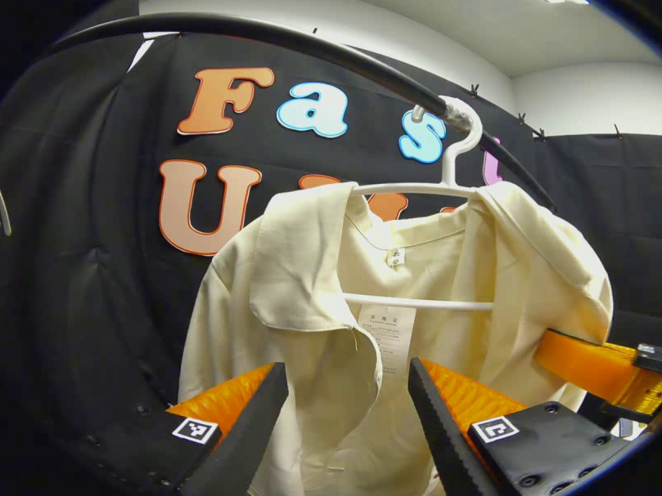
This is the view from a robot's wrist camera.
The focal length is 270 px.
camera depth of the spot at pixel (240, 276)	20.0 centimeters.
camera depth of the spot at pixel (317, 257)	17.1 centimeters.
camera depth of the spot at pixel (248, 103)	67.0 centimeters.
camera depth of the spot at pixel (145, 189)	65.0 centimeters.
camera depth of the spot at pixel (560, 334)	12.7 centimeters.
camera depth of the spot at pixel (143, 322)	75.4 centimeters.
